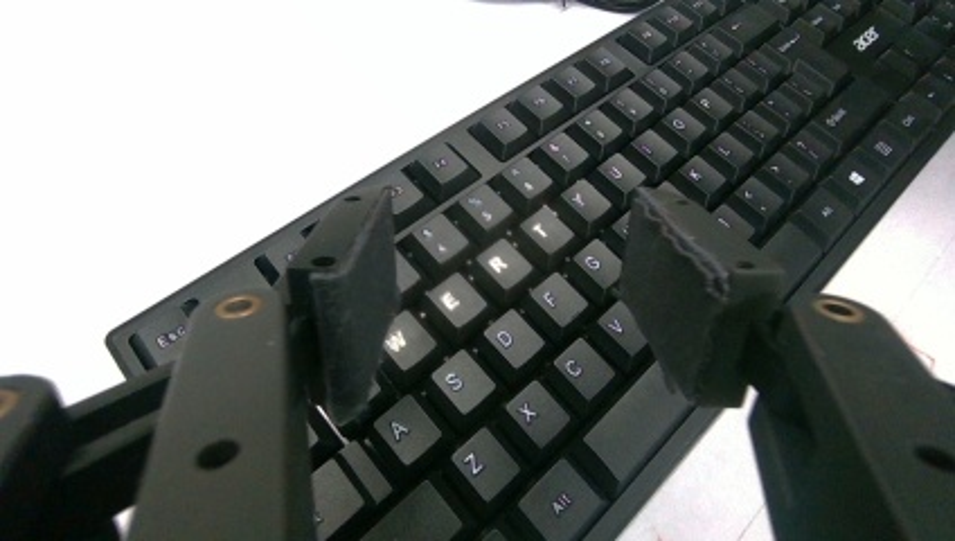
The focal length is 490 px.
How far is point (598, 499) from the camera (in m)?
0.122
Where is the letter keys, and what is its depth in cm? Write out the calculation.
Location: (548, 233)
Opposite edges: (528, 220), (565, 256)
Size in the image = √((565 - 528)² + (256 - 220)²) = 52 px
Physical size ≈ 1.6 cm
Depth = focal length × physical size / size in the image = 490 × 1.6 / 52 = 15.1 cm
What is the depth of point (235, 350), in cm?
6.9
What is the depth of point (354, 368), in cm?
8.6
